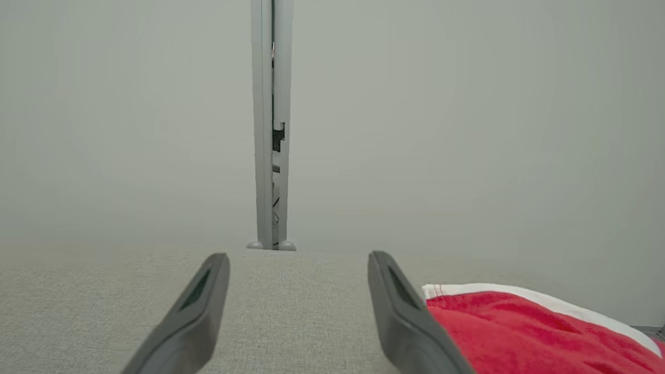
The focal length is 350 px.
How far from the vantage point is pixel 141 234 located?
29.49 inches

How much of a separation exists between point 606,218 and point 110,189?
107.9 cm

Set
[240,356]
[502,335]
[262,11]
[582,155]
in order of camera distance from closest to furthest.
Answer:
[502,335]
[240,356]
[262,11]
[582,155]

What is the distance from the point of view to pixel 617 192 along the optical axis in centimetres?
77.2

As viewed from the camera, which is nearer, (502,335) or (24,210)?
(502,335)

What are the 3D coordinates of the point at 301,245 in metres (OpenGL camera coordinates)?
(-0.072, -0.133, -0.787)

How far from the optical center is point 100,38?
0.644m

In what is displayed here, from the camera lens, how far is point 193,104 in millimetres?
687

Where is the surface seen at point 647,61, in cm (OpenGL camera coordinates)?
(57.6, 22.9, -70.5)

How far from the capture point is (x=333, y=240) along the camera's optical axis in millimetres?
791

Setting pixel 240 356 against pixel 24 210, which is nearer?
pixel 240 356

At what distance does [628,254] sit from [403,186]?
538mm

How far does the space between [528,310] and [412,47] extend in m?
0.544

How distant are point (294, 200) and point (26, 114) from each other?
23.25 inches

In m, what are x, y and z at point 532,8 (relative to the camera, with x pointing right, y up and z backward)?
(0.348, 0.311, -0.678)

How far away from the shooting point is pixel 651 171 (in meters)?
0.761

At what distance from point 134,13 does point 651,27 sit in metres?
0.937

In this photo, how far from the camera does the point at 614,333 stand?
0.855 ft

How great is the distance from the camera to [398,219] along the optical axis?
2.555 feet

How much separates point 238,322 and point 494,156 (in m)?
0.632

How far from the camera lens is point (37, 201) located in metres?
0.714

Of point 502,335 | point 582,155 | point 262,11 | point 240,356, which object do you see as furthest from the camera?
point 582,155
